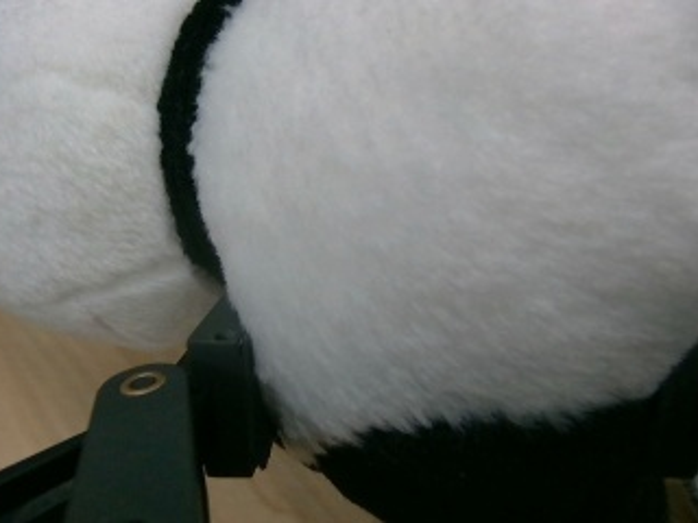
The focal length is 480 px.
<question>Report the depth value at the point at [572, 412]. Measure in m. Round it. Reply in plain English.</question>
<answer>It's 0.06 meters away.</answer>
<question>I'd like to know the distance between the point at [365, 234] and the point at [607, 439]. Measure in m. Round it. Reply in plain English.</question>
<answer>About 0.05 meters, straight-line.</answer>
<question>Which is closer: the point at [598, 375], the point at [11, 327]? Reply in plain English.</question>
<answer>Should be the point at [598, 375].</answer>
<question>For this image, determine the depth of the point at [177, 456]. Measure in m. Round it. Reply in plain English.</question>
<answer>Around 0.06 meters.</answer>
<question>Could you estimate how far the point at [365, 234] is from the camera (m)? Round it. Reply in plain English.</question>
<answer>0.06 meters.</answer>
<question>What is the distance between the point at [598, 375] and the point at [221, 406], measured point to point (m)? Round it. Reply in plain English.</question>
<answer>It comes to 0.06 meters.</answer>
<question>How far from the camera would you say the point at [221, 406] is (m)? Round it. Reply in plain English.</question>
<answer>That's 0.08 meters.</answer>
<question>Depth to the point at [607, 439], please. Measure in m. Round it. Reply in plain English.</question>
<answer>About 0.07 meters from the camera.</answer>
